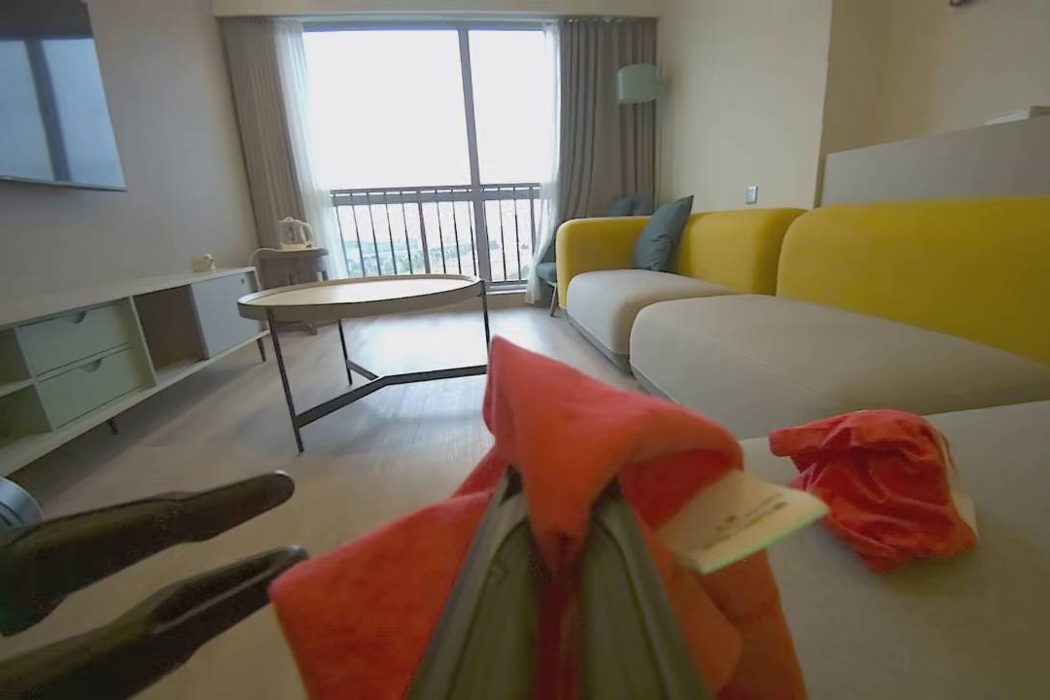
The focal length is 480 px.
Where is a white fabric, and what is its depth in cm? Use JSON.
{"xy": [775, 363], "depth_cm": 98.6}
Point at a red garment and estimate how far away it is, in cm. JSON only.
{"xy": [865, 455], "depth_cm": 37.4}
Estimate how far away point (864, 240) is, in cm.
139.4
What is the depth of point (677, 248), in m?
2.635
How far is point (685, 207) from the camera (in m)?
2.582
